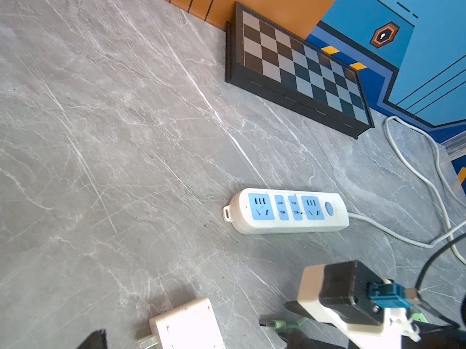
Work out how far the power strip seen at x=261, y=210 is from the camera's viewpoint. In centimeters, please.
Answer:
30.2 centimeters
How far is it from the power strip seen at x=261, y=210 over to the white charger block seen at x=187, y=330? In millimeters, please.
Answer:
159 millimeters
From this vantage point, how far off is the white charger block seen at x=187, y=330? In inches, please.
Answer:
8.5 inches
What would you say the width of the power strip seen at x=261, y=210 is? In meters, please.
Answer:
0.055 meters
